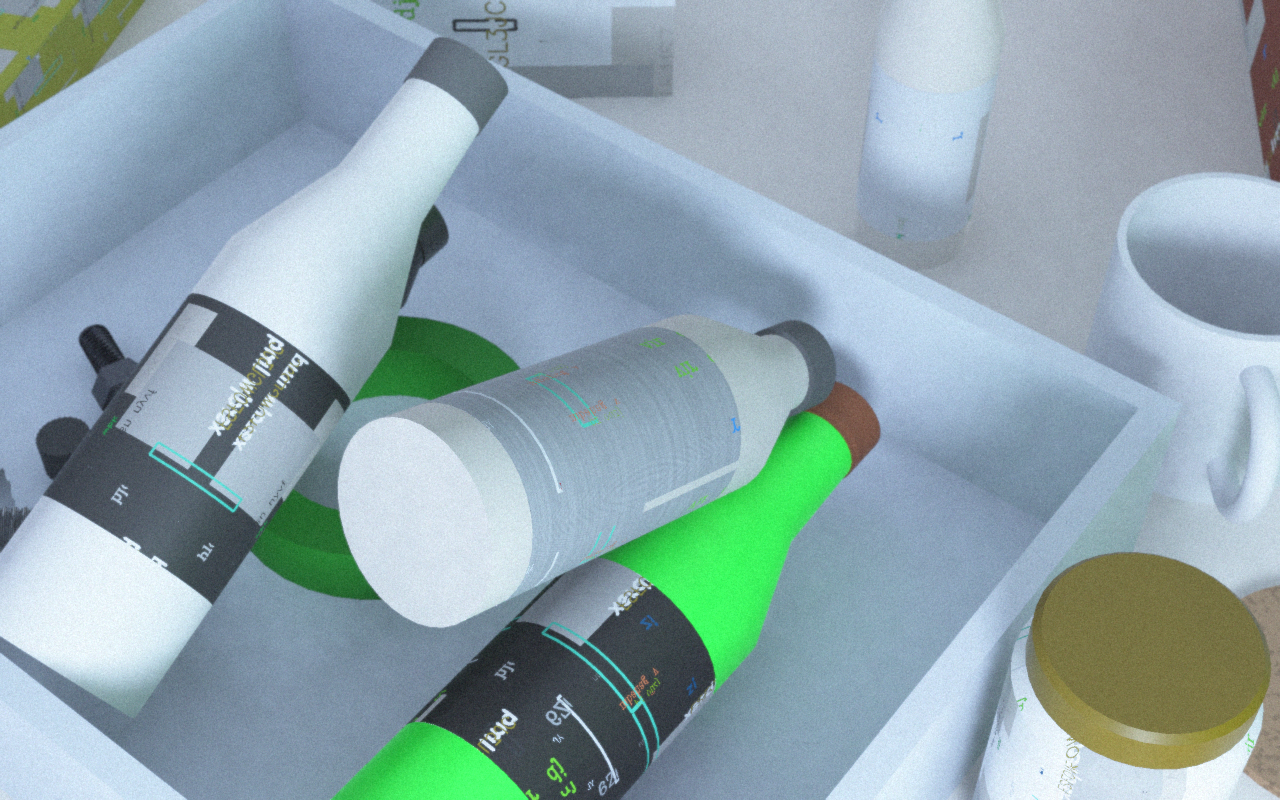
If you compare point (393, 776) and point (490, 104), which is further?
point (490, 104)

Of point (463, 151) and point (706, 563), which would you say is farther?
point (463, 151)

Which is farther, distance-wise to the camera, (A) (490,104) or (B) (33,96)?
(B) (33,96)

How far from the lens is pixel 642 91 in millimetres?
799

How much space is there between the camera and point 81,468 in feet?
1.757

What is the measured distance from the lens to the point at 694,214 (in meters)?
0.657

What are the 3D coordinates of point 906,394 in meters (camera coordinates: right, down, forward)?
(0.094, -0.002, 0.642)

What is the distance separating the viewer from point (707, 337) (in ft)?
1.794

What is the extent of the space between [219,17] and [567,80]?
155mm

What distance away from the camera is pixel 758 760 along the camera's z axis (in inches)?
22.46

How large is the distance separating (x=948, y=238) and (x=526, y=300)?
0.168 m

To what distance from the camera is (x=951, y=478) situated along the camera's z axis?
650mm

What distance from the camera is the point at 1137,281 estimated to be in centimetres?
60.7

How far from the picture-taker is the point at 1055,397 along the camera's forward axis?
0.597m

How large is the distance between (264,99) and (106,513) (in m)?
0.281

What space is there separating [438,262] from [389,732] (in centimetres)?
21.7

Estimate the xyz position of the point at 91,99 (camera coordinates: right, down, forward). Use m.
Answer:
(-0.204, -0.112, 0.680)

